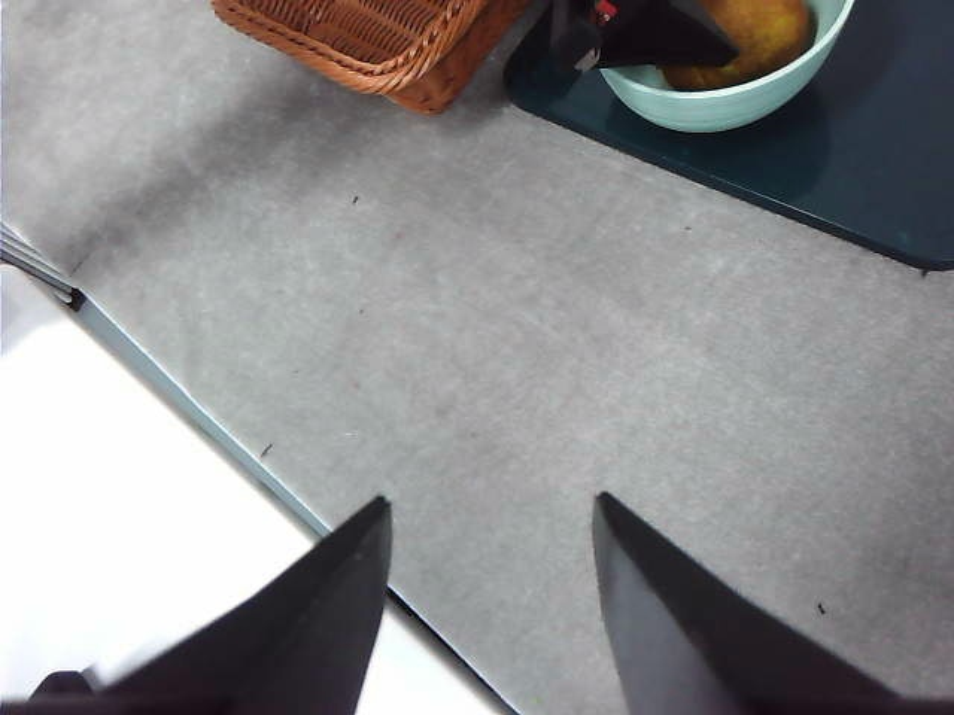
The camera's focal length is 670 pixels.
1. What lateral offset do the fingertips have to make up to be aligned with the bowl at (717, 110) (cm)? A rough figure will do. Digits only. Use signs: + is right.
+10
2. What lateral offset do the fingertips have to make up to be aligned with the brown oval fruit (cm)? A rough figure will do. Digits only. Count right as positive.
+13
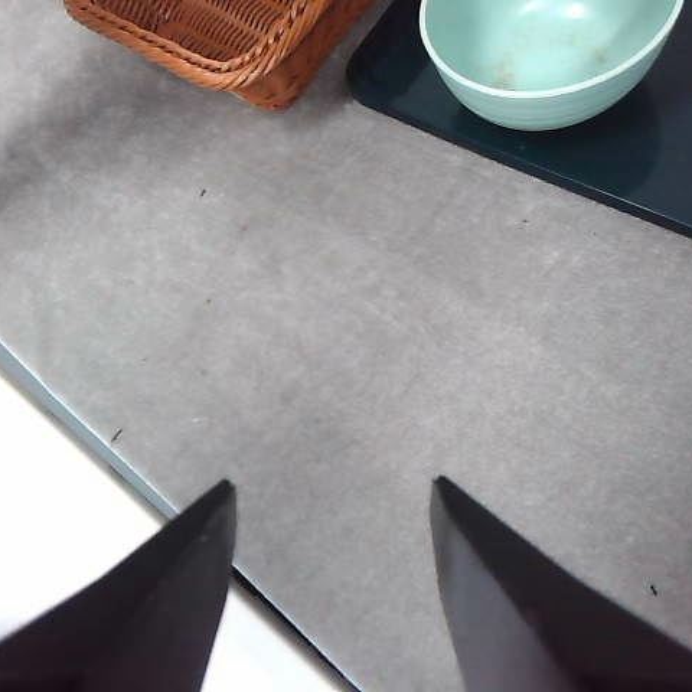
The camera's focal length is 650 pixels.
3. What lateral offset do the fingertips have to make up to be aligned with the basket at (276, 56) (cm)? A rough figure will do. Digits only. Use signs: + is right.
-3
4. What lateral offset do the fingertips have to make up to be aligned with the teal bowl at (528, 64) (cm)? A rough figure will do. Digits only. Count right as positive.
+11
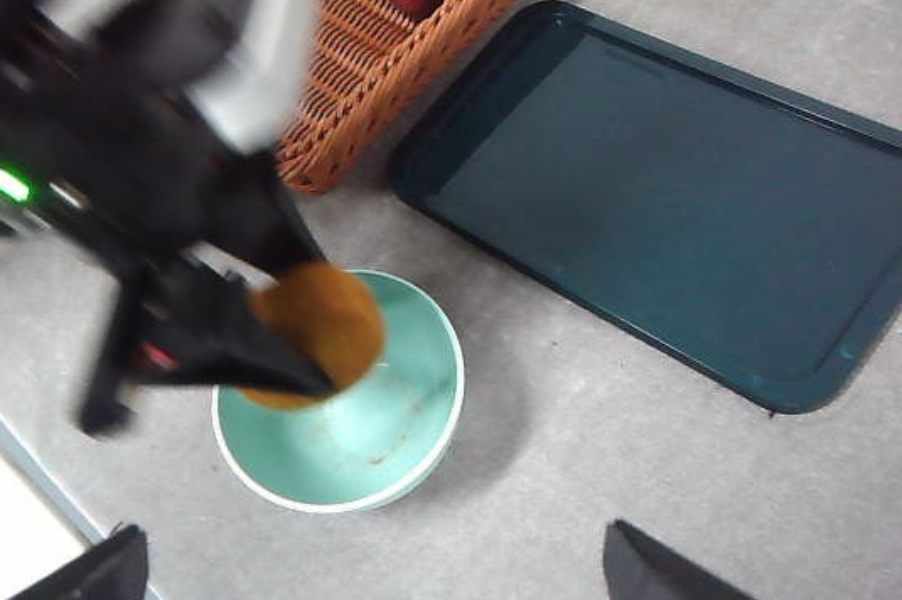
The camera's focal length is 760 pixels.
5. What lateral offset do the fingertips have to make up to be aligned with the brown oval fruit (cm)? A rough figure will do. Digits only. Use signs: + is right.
-2
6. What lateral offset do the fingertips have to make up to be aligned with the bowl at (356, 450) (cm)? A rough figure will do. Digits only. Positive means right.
-1
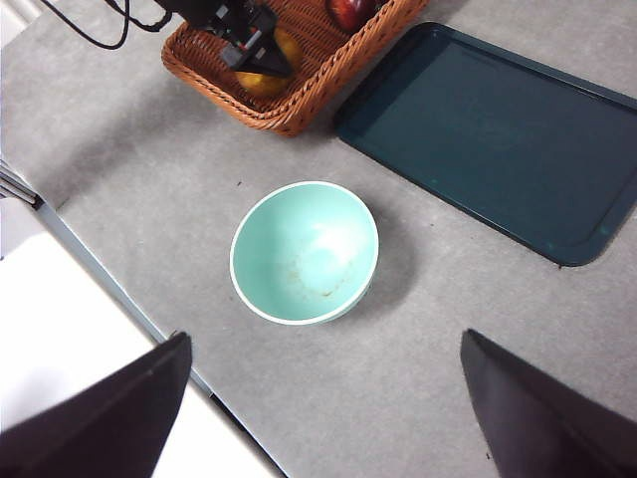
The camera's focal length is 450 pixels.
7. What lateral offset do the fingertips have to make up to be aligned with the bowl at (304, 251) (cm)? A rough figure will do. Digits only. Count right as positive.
-2
